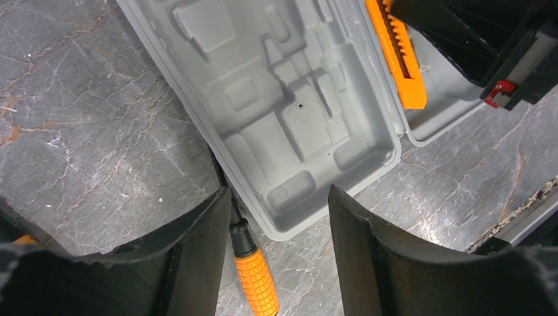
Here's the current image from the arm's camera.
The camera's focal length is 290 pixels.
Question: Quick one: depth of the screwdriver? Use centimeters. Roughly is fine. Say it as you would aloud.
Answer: Twenty centimetres.

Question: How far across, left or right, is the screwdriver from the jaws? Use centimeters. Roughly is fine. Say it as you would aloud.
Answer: Two centimetres to the left.

